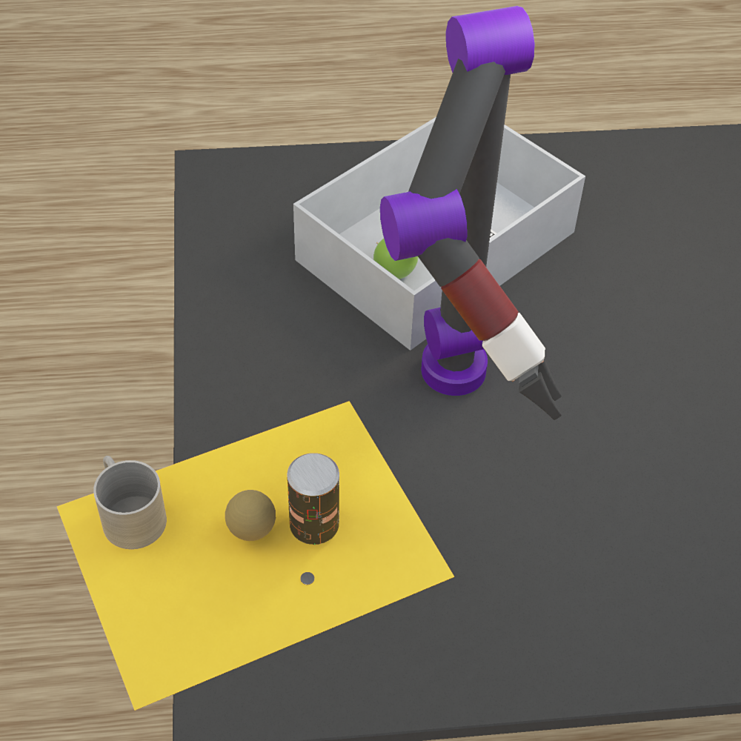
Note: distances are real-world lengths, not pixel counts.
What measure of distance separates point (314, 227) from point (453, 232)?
1.775 ft

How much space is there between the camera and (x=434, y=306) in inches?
72.43

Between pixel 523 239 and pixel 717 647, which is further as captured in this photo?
pixel 523 239

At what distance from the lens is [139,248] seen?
3269 millimetres

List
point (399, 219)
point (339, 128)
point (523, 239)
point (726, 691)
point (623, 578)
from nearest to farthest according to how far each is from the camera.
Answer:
point (399, 219), point (726, 691), point (623, 578), point (523, 239), point (339, 128)

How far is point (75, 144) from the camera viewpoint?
11.599ft

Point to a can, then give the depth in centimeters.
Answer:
(313, 498), 155.4 centimeters

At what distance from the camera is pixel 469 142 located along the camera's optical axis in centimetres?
138.1

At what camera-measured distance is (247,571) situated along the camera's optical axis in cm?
161.3

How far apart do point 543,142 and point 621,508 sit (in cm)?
77.0

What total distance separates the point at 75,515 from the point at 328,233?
0.555 metres

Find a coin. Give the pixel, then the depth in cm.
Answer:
(307, 578), 160.7 cm

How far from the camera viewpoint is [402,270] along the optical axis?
6.290 feet

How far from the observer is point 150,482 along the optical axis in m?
1.642

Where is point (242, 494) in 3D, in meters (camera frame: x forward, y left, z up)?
(1.615, 0.166, -0.161)

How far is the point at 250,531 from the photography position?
1602 millimetres

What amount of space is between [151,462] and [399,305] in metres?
1.182

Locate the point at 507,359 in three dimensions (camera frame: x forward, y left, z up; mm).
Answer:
(1409, -156, 13)
